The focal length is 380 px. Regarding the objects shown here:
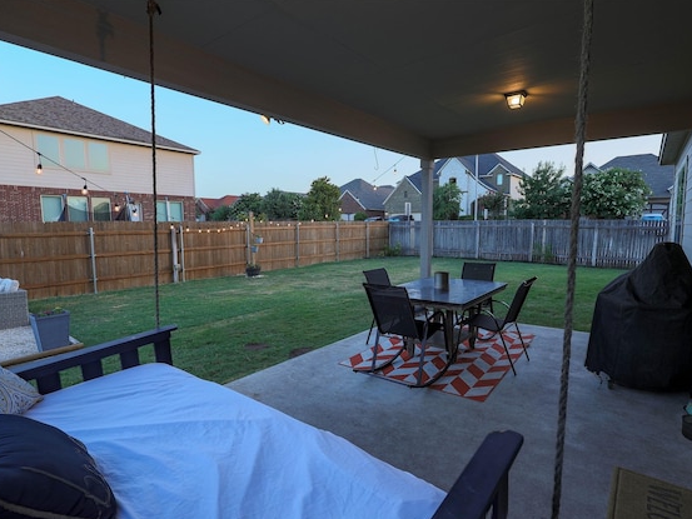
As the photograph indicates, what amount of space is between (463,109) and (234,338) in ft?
12.4

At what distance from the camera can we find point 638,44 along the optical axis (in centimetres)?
254

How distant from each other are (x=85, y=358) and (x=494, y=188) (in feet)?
77.2

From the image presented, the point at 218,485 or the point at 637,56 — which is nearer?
the point at 218,485

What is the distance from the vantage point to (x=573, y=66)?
294 centimetres

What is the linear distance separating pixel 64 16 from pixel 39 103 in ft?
42.5

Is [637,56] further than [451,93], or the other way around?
[451,93]

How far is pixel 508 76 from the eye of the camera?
3.17m

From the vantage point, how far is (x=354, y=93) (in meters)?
3.72

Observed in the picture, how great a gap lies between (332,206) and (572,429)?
18.4 meters

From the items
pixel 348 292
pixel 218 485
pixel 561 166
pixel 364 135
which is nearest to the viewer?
pixel 218 485

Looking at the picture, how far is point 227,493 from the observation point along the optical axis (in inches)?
43.6

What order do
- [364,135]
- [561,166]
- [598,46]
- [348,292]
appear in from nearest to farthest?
[598,46] → [364,135] → [348,292] → [561,166]

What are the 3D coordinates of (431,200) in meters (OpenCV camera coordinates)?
(1.43, -0.98, 6.20)

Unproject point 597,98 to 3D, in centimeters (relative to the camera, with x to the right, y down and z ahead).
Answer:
(257, -165, 372)

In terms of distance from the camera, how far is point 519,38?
2.48m

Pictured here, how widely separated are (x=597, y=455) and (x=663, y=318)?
126cm

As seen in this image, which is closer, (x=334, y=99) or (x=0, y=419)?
(x=0, y=419)

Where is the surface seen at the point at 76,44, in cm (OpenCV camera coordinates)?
(-158, -127, 231)

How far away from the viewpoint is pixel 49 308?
6.36 m

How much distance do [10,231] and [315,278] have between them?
19.3ft

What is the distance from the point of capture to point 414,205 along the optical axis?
27308 millimetres

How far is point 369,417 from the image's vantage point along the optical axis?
2723 mm
